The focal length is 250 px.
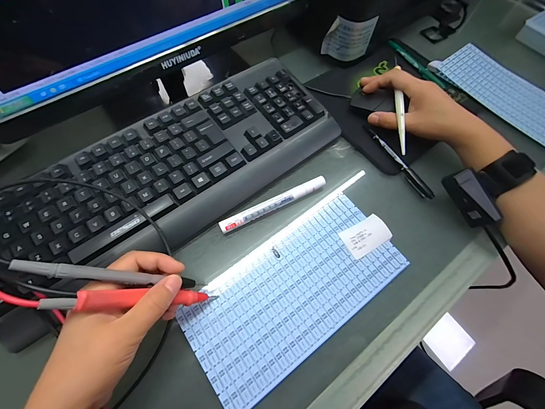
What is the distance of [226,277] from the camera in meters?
0.282

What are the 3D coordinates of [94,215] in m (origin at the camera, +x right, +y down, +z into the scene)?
(-0.190, 0.012, 0.271)

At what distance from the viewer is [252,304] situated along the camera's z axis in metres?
0.269

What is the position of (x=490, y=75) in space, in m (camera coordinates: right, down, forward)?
(0.378, -0.224, 0.439)

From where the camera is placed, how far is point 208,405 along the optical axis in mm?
239

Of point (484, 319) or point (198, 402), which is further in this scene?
point (484, 319)

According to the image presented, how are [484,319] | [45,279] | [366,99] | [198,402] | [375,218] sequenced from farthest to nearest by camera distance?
[484,319], [366,99], [375,218], [198,402], [45,279]

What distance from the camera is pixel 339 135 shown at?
0.374m

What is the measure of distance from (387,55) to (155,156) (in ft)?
1.450

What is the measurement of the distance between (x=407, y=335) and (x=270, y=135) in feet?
0.918

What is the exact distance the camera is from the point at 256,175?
323 millimetres

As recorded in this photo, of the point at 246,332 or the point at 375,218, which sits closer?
the point at 246,332

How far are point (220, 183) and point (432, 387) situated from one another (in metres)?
0.477

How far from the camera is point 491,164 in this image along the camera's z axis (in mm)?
300

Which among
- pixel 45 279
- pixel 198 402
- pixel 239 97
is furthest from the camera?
pixel 239 97

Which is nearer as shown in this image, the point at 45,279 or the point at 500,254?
the point at 45,279

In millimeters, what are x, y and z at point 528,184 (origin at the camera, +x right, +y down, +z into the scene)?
(285, -23, 283)

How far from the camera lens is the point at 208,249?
29.5cm

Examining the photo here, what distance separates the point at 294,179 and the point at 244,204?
0.076 m

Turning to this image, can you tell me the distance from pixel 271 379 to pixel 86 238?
23.2cm

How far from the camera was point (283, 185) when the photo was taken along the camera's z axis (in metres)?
0.338

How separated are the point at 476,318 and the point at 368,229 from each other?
1.420m

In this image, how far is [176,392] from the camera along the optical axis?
0.787ft
